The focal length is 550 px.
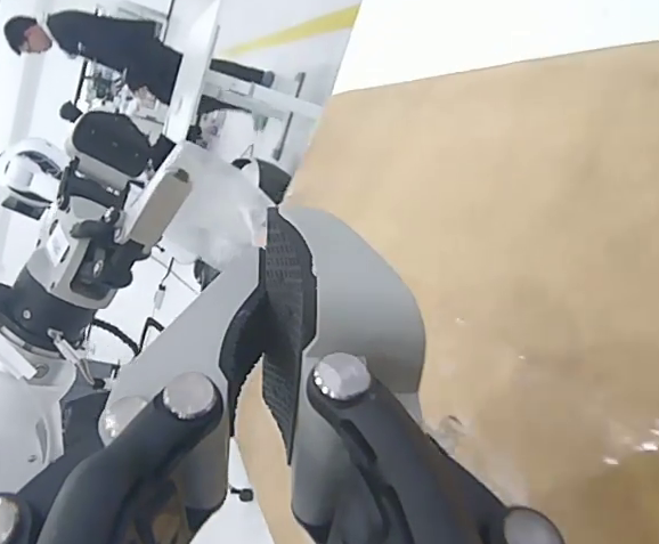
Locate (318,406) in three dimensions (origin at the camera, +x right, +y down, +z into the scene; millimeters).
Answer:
(-2, 21, 87)

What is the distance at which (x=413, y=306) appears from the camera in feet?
0.339

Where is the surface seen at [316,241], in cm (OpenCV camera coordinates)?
(-0.3, -0.7, 11.1)

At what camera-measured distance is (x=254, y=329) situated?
0.362 ft

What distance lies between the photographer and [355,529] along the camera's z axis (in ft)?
0.278

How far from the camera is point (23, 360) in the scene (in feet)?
1.097

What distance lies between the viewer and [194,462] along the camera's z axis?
0.081 metres

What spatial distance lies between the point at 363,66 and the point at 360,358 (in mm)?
687

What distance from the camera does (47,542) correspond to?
60 millimetres

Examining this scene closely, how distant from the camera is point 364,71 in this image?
70.6 centimetres

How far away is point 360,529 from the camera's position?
0.083m

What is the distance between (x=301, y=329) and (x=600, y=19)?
0.361 meters

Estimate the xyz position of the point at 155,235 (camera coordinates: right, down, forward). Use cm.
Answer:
(-10.1, -2.2, 30.9)

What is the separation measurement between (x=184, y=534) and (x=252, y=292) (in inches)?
1.87

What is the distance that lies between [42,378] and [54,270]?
7.5 centimetres

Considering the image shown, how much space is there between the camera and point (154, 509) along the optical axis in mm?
74
